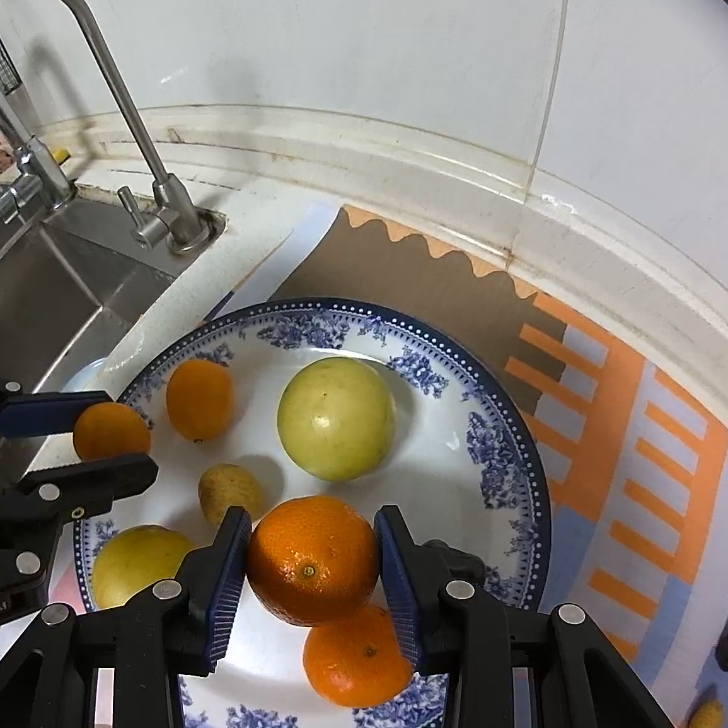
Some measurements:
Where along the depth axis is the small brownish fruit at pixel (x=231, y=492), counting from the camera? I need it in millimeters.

151 millimeters

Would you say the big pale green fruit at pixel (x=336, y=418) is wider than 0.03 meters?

yes

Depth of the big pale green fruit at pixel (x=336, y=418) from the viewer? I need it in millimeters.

137 millimeters

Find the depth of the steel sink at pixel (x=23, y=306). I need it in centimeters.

38.5 centimeters

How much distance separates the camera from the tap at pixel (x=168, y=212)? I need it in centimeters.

23.6 centimeters

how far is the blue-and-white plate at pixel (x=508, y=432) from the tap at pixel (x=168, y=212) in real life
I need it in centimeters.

25.4 centimeters

